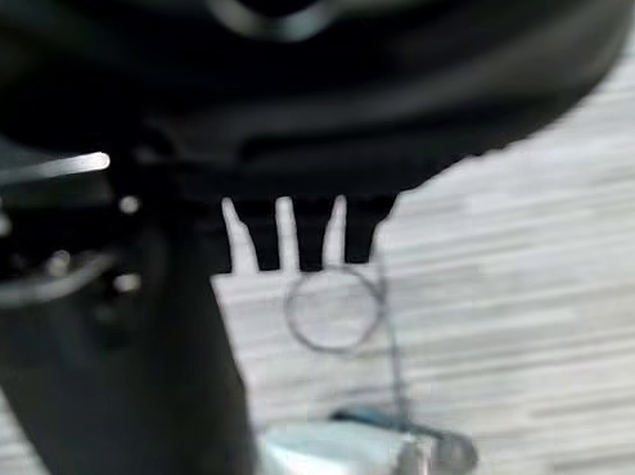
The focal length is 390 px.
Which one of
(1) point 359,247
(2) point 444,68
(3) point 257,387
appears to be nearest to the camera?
(2) point 444,68

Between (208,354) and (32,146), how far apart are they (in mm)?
45

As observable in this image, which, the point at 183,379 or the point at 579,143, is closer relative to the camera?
the point at 183,379

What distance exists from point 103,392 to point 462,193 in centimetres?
77.3

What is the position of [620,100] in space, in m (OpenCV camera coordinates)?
(0.573, -0.257, 0.774)

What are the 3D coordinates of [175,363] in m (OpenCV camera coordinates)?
(-0.025, 0.023, 0.067)

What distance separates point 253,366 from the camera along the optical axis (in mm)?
669

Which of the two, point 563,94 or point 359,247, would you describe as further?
point 359,247

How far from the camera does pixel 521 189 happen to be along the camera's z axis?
751mm

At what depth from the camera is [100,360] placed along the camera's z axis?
0.059 meters

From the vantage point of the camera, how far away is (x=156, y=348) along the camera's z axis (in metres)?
0.064

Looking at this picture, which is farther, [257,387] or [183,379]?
[257,387]

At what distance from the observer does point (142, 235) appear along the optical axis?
0.061m

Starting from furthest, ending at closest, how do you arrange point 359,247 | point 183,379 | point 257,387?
point 257,387, point 359,247, point 183,379

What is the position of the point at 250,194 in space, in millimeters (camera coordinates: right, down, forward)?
(-11, -7, 65)

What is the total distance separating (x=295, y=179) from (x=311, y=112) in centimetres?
1.3

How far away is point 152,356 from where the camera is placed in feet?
0.208

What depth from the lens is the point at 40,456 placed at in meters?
0.069

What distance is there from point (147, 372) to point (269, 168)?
40 millimetres

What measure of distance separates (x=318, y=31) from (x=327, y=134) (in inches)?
0.51

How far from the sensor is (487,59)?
47 mm

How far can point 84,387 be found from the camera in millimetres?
59
